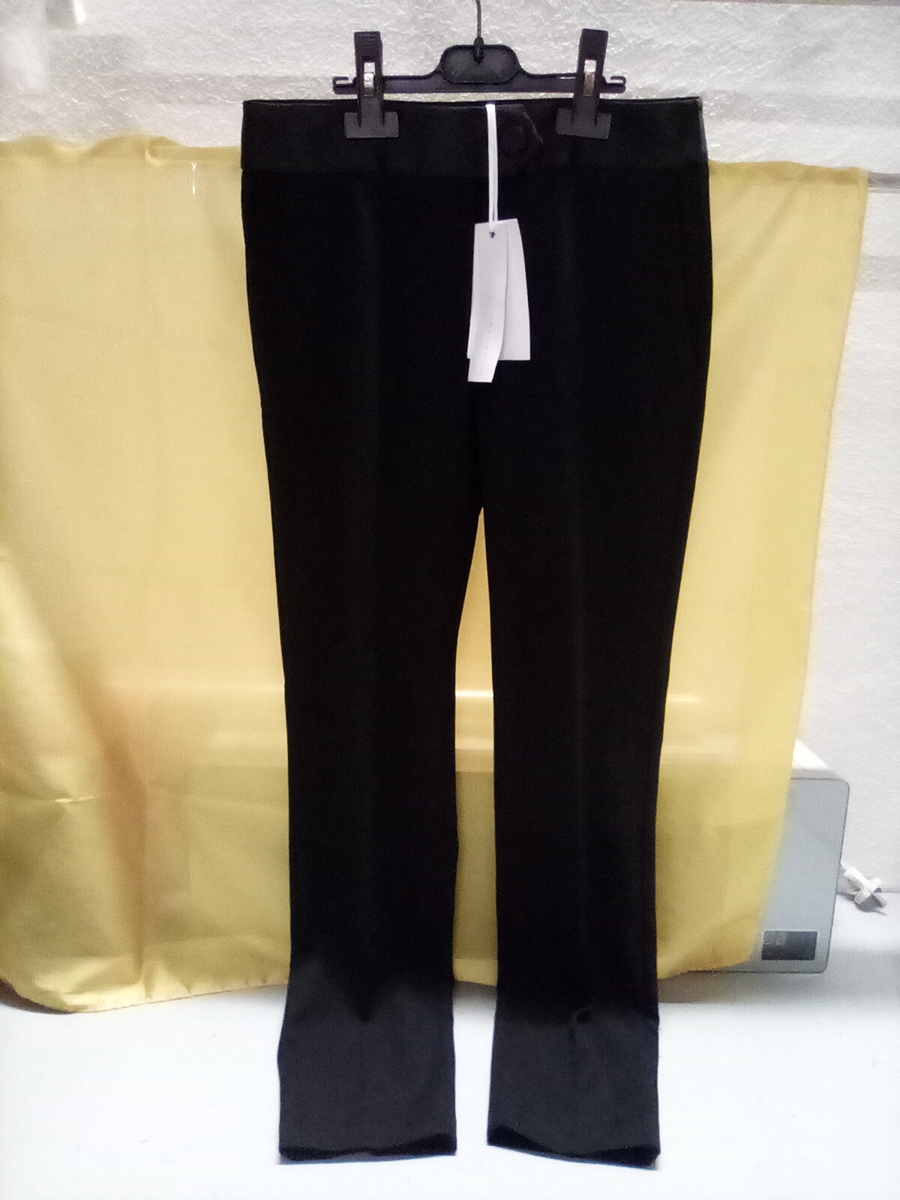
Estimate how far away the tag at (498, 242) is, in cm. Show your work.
Endpoints: (491, 103), (491, 381)
Real span ≈ 21.5 cm
Span in pixels = 381 - 103 = 278 px
Focal length ≈ 970 px
Distance = focal length × real span / span in pixels = 970 × 21.5 / 278 = 75.0 cm
